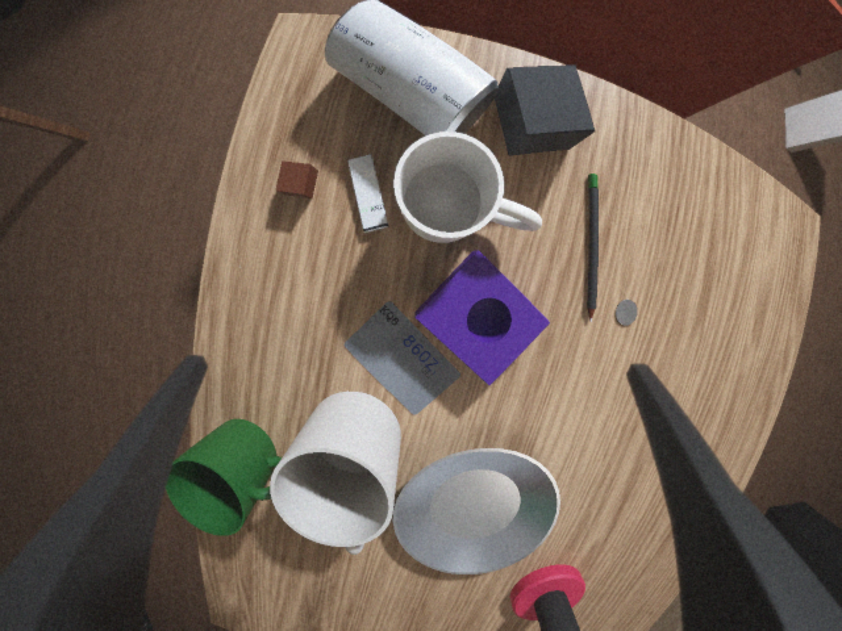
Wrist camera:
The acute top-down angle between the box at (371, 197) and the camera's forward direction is 13 degrees.
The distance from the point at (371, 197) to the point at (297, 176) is 59 millimetres.
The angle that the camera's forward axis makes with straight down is 9 degrees.
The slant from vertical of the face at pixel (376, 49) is 67 degrees.
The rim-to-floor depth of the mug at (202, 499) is 81 millimetres.
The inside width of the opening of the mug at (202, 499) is 71 millimetres.
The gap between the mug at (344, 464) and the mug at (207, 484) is 8 millimetres.
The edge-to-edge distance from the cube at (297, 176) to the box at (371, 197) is 26 millimetres.
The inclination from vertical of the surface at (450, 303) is 90 degrees.
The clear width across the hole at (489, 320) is 33 millimetres.
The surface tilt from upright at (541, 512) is 53 degrees.
